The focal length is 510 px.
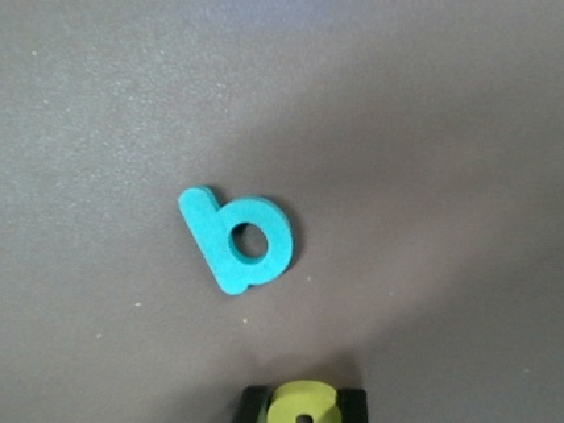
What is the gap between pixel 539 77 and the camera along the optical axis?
13.7cm

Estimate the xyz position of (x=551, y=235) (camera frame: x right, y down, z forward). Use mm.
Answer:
(80, 7, 142)

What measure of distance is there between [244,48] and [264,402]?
0.332ft

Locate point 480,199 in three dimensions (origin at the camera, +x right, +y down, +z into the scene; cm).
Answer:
(5.8, -0.3, 14.3)

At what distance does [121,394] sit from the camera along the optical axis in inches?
6.34

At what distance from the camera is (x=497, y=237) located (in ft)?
0.47

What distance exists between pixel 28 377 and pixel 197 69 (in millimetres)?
107

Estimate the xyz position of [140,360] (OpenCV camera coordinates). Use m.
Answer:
(-0.043, 0.046, 0.159)

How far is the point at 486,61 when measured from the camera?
0.451 ft

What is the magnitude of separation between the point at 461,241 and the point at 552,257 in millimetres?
28

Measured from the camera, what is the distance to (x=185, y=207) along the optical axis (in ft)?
0.47

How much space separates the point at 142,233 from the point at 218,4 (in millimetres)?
67

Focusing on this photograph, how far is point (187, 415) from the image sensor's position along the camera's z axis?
0.526ft

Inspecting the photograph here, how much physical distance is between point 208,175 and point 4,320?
76 mm

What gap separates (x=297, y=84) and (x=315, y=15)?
1.9 cm

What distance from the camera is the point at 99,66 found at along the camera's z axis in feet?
0.48

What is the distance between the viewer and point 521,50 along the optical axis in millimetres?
136

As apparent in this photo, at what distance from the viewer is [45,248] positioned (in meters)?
0.16
